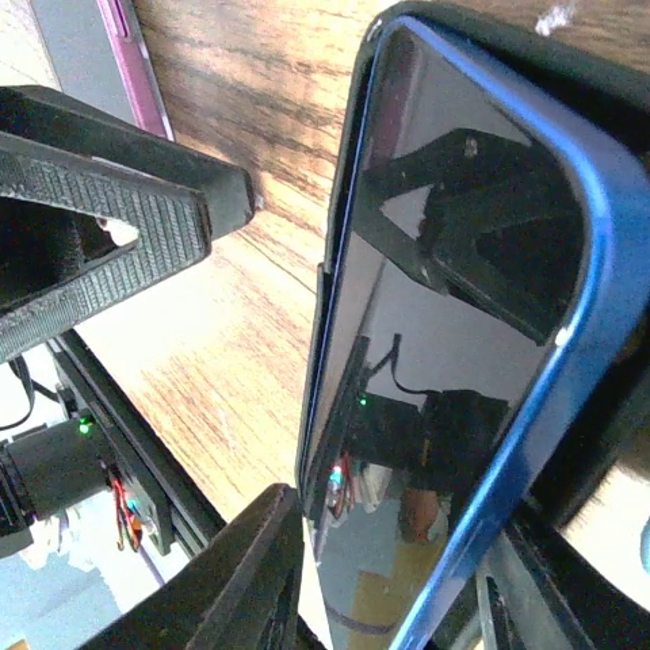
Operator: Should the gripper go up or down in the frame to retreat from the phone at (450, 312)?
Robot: down
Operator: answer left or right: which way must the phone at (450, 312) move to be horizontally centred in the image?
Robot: left
